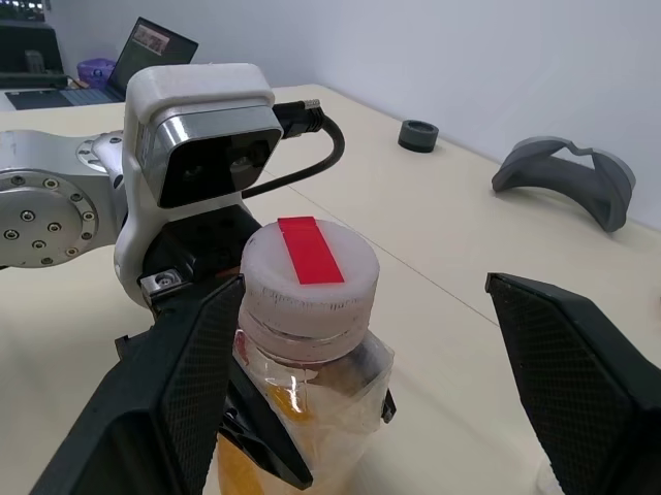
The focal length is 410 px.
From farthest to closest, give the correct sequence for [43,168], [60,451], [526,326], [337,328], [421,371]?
[421,371], [43,168], [337,328], [526,326], [60,451]

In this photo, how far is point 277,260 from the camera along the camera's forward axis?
0.120 m

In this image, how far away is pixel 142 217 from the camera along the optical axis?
6.47 inches

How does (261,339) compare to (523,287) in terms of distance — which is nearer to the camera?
(523,287)

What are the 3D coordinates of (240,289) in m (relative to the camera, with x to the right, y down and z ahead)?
(-0.021, 0.009, 0.098)

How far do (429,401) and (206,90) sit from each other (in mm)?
248

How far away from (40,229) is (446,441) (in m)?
0.260

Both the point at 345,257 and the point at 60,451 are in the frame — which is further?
the point at 345,257

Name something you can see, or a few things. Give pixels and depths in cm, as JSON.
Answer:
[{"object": "white cap", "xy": [311, 271], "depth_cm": 11.6}]

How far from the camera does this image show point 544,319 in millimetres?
79

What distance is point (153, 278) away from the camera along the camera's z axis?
0.161 meters

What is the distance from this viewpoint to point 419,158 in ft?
2.192

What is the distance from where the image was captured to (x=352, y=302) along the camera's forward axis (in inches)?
4.42

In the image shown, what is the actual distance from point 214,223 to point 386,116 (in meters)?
0.733

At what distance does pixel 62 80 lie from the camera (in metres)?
1.043

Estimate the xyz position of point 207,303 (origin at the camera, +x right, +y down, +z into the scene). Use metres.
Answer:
(-0.023, 0.010, 0.079)

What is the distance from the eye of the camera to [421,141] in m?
0.681

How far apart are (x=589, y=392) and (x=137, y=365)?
72 millimetres
